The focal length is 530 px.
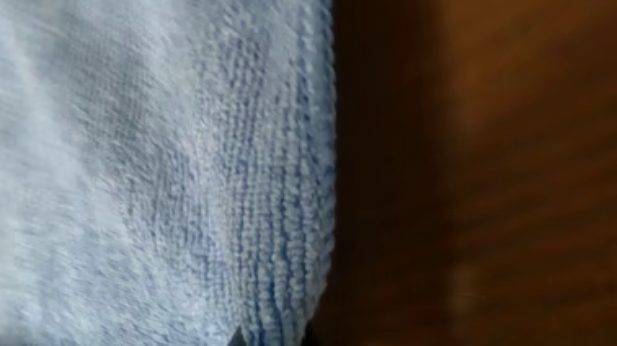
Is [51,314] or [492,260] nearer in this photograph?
[492,260]

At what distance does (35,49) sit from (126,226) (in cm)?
6.4

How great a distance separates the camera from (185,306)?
0.413ft

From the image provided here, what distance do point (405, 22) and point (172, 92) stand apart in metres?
0.056

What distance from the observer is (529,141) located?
84 mm

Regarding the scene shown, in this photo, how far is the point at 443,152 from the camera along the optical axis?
3.62 inches

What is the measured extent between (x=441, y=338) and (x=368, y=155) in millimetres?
35

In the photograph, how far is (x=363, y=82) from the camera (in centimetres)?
9.9

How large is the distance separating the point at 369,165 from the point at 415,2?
0.098 ft

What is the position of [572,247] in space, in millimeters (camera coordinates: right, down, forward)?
(39, 11, 82)

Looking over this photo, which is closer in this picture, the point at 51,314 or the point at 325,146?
the point at 325,146

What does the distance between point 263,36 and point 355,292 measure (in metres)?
0.053

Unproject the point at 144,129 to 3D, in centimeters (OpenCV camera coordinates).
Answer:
(-4.0, -1.1, 12.7)

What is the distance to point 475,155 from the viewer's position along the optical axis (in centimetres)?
8.9

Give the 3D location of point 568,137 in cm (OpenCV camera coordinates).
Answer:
(3.9, -0.5, 8.1)

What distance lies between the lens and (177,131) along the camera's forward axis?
0.120 metres

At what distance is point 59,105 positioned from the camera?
14.6 centimetres

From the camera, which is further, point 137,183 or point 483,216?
point 137,183

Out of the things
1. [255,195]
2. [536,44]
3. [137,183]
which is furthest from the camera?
[137,183]

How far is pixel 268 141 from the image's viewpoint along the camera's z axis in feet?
0.343

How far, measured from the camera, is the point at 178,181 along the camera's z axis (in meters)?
0.122

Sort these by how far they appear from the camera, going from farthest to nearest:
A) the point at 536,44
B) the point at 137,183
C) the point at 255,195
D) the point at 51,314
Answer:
1. the point at 51,314
2. the point at 137,183
3. the point at 255,195
4. the point at 536,44
